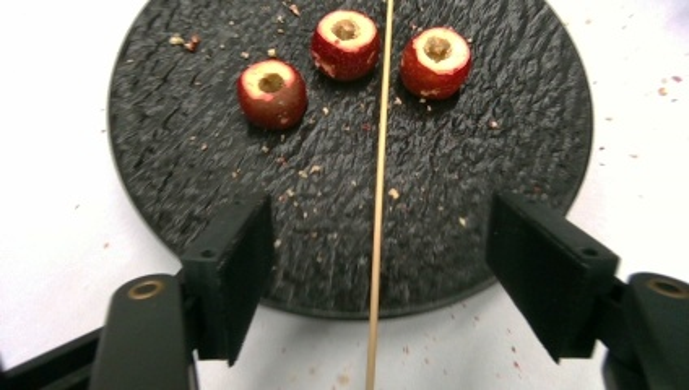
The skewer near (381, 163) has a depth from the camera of 151 mm.
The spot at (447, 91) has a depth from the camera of 158 mm.
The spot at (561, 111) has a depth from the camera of 154 mm.
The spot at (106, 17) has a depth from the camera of 191 mm.
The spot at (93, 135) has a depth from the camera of 166 mm.
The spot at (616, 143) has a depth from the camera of 171 mm.
